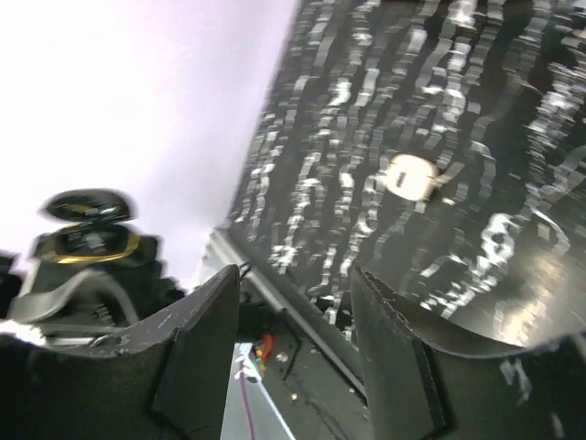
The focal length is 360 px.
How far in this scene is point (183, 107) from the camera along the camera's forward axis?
2.274 ft

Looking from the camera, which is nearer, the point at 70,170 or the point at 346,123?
the point at 346,123

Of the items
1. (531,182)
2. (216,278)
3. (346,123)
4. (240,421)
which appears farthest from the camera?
(240,421)

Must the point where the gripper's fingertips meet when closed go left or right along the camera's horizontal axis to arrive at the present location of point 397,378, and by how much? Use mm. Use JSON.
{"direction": "right", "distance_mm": 22}

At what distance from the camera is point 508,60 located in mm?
331

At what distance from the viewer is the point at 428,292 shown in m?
0.358

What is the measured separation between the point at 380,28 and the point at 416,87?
12.8cm

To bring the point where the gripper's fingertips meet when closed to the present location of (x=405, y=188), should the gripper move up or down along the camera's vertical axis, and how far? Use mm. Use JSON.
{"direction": "up", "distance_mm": 57}

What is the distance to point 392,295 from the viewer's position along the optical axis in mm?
104

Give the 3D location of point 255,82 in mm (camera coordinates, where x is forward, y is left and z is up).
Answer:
(738, 86, 292)

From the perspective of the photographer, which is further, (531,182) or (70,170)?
(70,170)

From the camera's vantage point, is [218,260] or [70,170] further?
[218,260]

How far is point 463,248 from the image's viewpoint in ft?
1.103

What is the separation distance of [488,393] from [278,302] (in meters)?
0.529

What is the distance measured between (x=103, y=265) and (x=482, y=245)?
303 millimetres

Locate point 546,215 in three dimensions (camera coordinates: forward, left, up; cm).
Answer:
(28.5, -20.0, 0.6)

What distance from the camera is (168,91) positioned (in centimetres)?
66.9

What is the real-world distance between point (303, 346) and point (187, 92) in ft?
1.679

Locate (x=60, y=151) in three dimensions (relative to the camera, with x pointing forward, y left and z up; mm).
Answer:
(623, 414, 127)

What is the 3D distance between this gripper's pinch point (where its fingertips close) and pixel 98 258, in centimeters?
12.3

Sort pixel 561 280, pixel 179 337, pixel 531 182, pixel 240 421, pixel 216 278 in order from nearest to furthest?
pixel 179 337 < pixel 216 278 < pixel 561 280 < pixel 531 182 < pixel 240 421

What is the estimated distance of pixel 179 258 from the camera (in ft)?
2.662

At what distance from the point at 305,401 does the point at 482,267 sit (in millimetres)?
290

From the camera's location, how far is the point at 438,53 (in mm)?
398

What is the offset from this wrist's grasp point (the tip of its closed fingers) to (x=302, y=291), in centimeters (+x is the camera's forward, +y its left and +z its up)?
(37.2, -1.0, -7.8)

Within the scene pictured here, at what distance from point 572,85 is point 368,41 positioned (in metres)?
0.283

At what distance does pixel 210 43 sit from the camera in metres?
0.672
